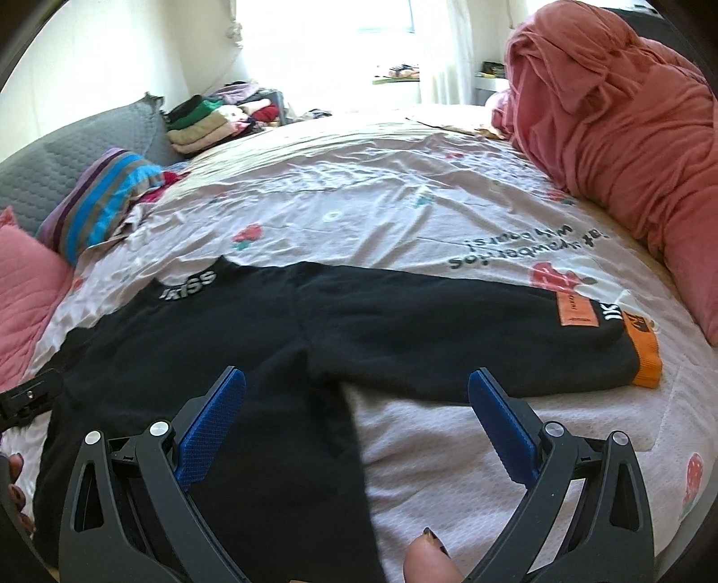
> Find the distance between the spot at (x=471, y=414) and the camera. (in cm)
Looks like 15.8 centimetres.
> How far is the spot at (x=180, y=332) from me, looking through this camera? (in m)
About 0.275 metres from the camera.
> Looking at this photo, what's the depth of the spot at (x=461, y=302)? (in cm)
The spot at (x=461, y=302) sits about 24.3 centimetres away.
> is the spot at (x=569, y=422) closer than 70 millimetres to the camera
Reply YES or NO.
NO.
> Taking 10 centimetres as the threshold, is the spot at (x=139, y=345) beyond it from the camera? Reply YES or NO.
YES.
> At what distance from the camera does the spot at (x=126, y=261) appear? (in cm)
It's 46.0 centimetres away.
